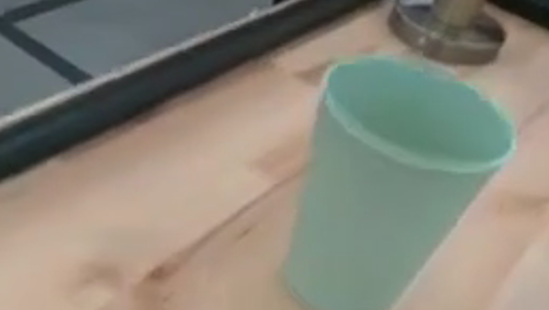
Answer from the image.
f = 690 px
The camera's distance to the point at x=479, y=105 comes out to 31.9 cm.
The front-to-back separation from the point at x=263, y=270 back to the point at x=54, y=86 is 161.7 cm.
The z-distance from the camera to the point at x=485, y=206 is 44.7 cm.
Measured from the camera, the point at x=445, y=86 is 32.9 cm away.
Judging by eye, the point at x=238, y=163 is 41.9 cm from the camera.
